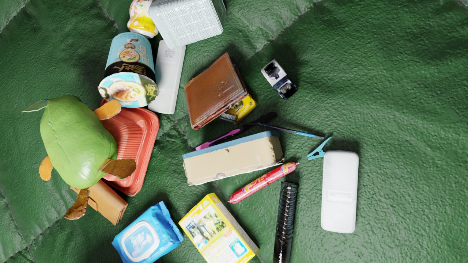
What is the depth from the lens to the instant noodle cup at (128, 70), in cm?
65.9
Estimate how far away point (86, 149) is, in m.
0.572
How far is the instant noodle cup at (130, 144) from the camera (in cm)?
69.5
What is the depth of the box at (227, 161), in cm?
59.1
